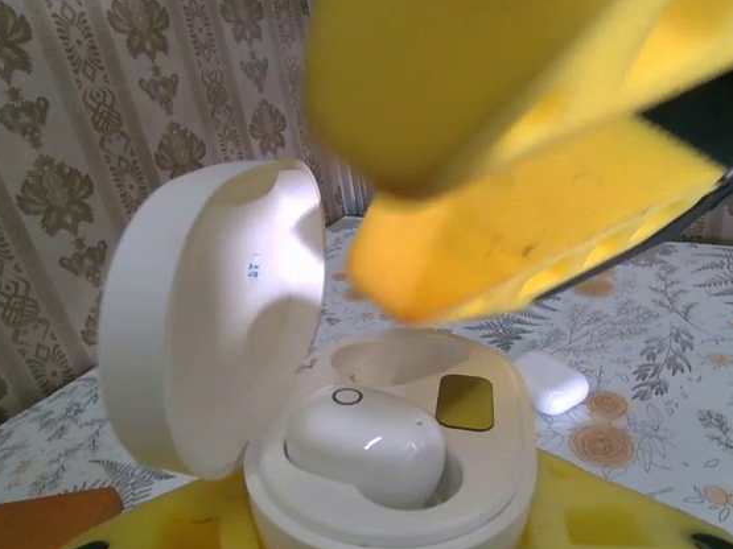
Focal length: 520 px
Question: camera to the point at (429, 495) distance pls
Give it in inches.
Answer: 2.4 inches

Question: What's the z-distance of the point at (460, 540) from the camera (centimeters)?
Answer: 5.4 centimeters

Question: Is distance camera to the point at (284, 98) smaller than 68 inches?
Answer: yes

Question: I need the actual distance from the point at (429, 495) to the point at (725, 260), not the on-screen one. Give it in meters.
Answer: 0.571 meters

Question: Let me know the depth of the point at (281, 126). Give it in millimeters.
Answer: 705 millimeters

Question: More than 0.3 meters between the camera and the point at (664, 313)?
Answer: yes

